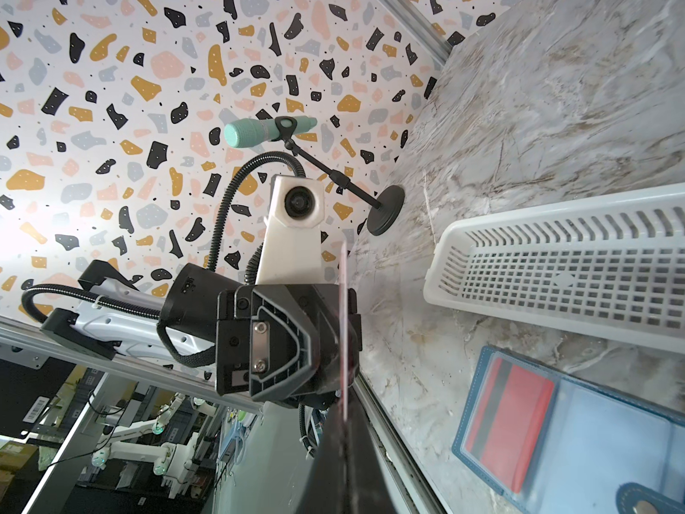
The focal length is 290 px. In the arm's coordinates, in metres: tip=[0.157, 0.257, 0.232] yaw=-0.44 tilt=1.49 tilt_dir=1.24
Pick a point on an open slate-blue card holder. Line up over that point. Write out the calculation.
Open slate-blue card holder: pixel (607, 444)
Where the gripper would land: below the picture
Offset right in the picture ≈ 0.014 m
Offset up in the picture ≈ 0.040 m
Picture right, in the arm's axes = (cos(yaw), sin(yaw)) = (cos(-0.44), sin(-0.44)) = (0.905, -0.426)
Picture up, in the arm's axes = (-sin(yaw), cos(yaw)) = (0.426, 0.905)
Move = offset right × picture right + offset up × picture up = 0.014 × (0.905, -0.426) + 0.040 × (0.426, 0.905) = (0.030, 0.030) m
Goal = tip + move = (0.157, 0.257) + (0.030, 0.030) = (0.187, 0.287) m
Length of the move = √(0.030² + 0.030²) = 0.042 m
Lined up already (within 0.02 m)? 0.042 ≥ 0.02, so no
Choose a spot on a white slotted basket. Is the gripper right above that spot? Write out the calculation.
White slotted basket: pixel (564, 275)
Where the gripper would land: below the picture
Offset right in the picture ≈ 0.065 m
Offset up in the picture ≈ 0.156 m
Picture right, in the arm's axes = (cos(yaw), sin(yaw)) = (cos(-0.44), sin(-0.44)) = (0.905, -0.426)
Picture up, in the arm's axes = (-sin(yaw), cos(yaw)) = (0.426, 0.905)
Move = offset right × picture right + offset up × picture up = 0.065 × (0.905, -0.426) + 0.156 × (0.426, 0.905) = (0.125, 0.113) m
Goal = tip + move = (0.157, 0.257) + (0.125, 0.113) = (0.282, 0.370) m
Length of the move = √(0.125² + 0.113²) = 0.169 m
Lined up (within 0.02 m)? 0.169 ≥ 0.02, so no
